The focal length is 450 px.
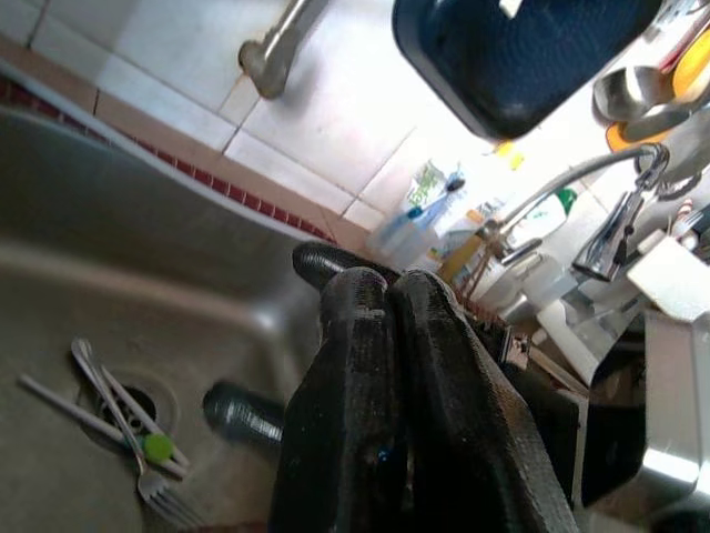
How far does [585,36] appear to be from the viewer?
1.659 ft

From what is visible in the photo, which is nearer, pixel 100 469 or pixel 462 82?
pixel 100 469

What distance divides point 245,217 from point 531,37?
1.221ft

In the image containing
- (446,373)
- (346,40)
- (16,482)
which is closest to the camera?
(446,373)

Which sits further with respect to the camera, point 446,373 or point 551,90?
point 551,90

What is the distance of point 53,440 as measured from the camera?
334mm

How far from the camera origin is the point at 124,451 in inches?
14.29

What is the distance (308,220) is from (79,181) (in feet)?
0.800

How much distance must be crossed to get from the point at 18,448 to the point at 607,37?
2.267 feet

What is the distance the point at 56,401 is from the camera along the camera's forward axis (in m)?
0.352

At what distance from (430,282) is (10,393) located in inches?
15.09

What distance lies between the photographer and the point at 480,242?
751mm

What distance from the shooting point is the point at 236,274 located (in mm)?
511

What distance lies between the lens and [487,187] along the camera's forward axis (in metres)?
0.603

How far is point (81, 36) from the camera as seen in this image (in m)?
0.389

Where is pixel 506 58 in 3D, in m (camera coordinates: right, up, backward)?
(0.168, 0.235, -0.505)

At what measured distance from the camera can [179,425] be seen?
1.348ft

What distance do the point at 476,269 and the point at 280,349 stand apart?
37.8cm

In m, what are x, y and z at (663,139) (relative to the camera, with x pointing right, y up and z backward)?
(0.502, 0.207, -0.729)

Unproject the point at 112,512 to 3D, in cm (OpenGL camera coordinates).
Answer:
(-18.4, -18.4, -32.8)

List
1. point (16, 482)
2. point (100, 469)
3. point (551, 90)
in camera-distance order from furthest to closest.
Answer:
point (551, 90), point (100, 469), point (16, 482)

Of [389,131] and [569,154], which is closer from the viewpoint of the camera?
[389,131]

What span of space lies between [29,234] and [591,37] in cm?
61.7
